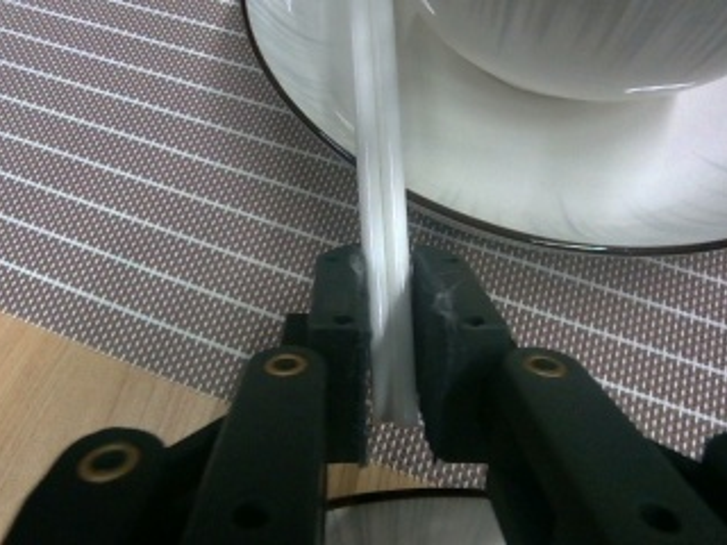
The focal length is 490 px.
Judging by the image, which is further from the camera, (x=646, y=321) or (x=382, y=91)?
(x=646, y=321)

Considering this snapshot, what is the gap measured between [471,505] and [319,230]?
8.7 centimetres

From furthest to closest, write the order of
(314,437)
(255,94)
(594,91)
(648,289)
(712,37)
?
(255,94), (648,289), (594,91), (712,37), (314,437)

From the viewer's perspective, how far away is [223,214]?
14.4 centimetres

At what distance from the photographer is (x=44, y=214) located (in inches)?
5.62

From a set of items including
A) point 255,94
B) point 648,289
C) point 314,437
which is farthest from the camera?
point 255,94

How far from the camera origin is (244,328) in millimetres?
131

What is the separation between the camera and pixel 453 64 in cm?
15.3

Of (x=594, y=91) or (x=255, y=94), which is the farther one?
(x=255, y=94)

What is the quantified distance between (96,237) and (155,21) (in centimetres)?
8.5

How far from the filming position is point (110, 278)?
0.446ft

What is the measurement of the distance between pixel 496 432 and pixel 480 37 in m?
0.085

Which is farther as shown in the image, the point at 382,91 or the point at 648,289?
the point at 648,289

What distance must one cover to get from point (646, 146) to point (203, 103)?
5.30 inches

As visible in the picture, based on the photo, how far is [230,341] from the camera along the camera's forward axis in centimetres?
13.0

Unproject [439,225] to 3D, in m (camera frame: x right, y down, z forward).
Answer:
(0.022, -0.013, 0.143)

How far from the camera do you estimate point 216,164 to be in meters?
0.150

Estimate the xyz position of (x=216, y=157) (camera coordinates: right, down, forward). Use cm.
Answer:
(-4.5, -3.5, 15.0)

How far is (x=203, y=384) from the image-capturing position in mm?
126

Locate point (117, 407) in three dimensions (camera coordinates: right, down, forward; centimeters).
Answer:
(-6.3, 3.5, 12.3)

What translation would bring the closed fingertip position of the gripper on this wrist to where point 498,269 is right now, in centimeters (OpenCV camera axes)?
(3.3, -0.9, 2.5)

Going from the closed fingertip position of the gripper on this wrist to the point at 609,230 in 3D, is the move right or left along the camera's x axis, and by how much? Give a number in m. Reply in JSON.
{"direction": "right", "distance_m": 0.056}

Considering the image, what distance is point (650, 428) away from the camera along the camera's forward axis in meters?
0.124

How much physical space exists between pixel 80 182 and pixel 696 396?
18.1cm

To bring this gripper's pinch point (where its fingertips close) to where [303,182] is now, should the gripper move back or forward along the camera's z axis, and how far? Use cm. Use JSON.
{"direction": "forward", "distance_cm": 3.4}

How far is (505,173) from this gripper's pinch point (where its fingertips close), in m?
0.055

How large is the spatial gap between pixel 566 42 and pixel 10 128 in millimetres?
164
